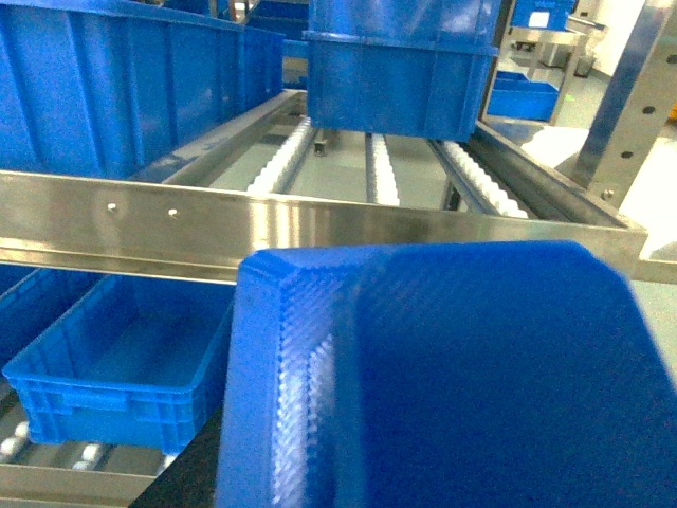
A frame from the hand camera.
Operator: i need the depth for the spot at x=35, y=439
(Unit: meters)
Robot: 0.740
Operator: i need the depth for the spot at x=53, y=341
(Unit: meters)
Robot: 0.774
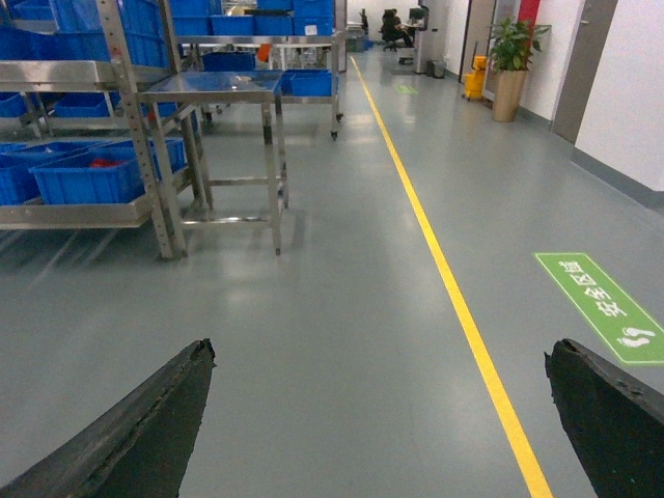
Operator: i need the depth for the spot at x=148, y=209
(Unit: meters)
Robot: 1.866
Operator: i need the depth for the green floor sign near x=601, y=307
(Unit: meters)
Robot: 1.734
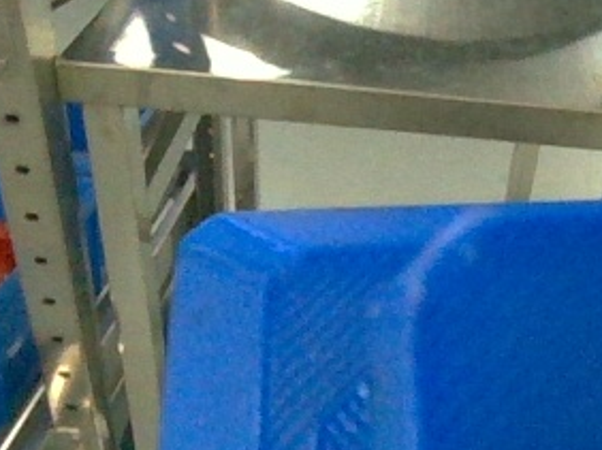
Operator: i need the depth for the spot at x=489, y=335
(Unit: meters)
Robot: 0.071
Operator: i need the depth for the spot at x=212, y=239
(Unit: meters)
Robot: 0.105
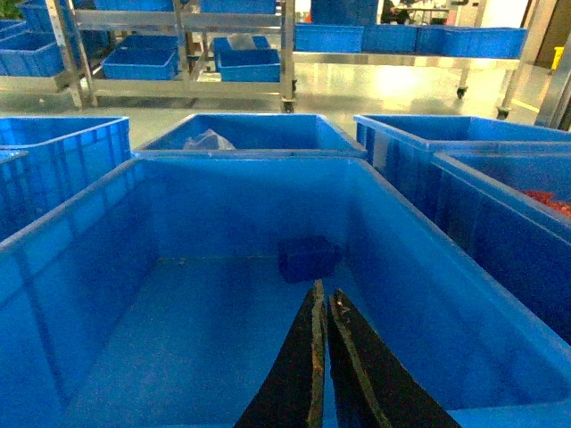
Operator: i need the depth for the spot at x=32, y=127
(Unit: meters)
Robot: 0.903
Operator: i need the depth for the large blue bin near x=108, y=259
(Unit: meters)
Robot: 0.381
